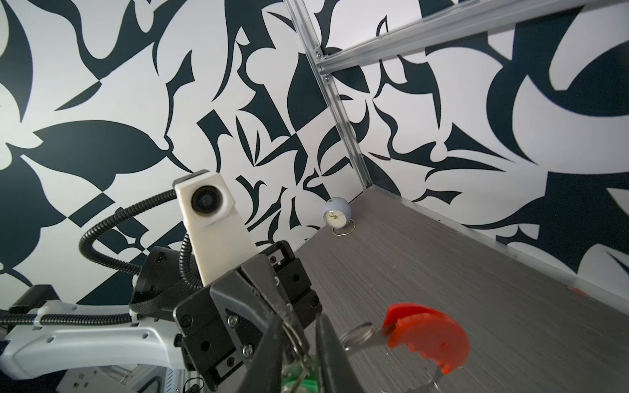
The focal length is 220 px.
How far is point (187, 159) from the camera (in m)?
0.587
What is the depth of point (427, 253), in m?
0.513
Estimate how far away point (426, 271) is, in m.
0.486
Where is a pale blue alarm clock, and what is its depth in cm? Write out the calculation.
Position in the image: (337, 215)
Edges: (324, 220), (351, 212)
Size in pixels = √((351 − 324)² + (220 − 212)²) = 28 px
Real size ≈ 8.5 cm
Distance from the camera = focal length × real size ÷ size in pixels = 220 × 8.5 ÷ 28 = 66.8 cm
